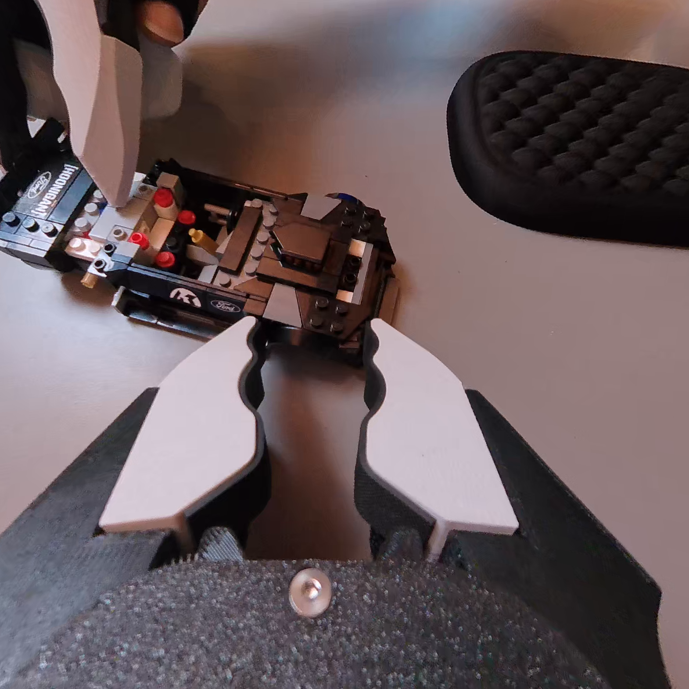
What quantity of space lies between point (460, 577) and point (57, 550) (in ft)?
0.20

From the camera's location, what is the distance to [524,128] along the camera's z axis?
0.20 m

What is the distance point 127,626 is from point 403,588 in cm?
3.7

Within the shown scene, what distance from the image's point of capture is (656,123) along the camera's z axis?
0.702ft

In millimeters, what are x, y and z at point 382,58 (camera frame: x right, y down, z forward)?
(23, -191, 241)

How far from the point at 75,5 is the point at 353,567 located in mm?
175

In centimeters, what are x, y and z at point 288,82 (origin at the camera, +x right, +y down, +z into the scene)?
(-3.7, -16.4, 22.1)

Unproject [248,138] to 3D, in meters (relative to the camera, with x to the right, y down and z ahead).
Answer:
(-0.057, -0.119, 0.201)

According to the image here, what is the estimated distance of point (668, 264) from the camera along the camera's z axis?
8.00 inches

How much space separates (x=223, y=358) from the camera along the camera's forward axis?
0.327 ft

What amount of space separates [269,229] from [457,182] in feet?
0.39

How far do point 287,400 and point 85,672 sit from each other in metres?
0.11

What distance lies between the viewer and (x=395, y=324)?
0.17 meters

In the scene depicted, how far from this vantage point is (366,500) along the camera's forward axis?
0.07m

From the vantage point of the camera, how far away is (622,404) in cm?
16.9

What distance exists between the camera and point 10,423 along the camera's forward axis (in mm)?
129

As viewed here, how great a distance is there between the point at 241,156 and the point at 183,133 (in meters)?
0.04

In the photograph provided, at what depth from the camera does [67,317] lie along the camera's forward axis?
0.15 m
